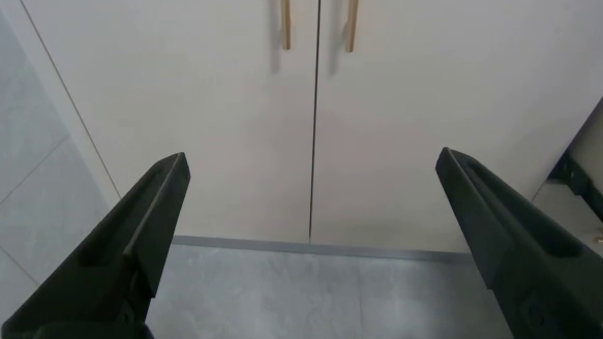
Which is nearer to the camera, would you say: pixel x=328, y=268 or pixel x=14, y=48?
pixel x=14, y=48

Pixel x=410, y=219 or pixel x=462, y=112: which one is nearer the camera?
pixel x=462, y=112

how far is it pixel x=462, y=112 to pixel x=14, y=48
roughly 61.6cm

What's the front-to-back distance from pixel x=479, y=40 to pixel x=46, y=89, relative to the camera?
roughly 7.9cm

Check whether the distance from the camera to pixel x=387, y=324 is below 100cm.
yes

Taking depth into account, what's the distance between pixel x=410, y=219 and pixel x=387, y=324?
roughly 23.1cm

Could you tell me how far apart pixel x=328, y=268 and pixel x=479, y=40 really are?
roughly 53.9cm

